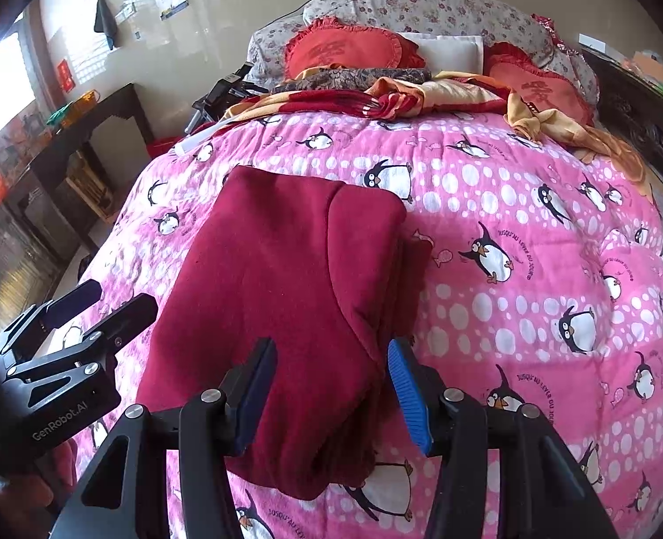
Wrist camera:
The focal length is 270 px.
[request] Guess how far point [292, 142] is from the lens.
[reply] 32.7cm or so.
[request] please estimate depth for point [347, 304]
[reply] About 16.1cm.
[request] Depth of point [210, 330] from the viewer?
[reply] It's 16.3cm away.
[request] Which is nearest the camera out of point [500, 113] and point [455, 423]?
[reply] I'd say point [455, 423].
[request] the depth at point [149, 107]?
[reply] Estimated at 116.2cm.
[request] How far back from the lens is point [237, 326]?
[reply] 16.4cm, roughly.
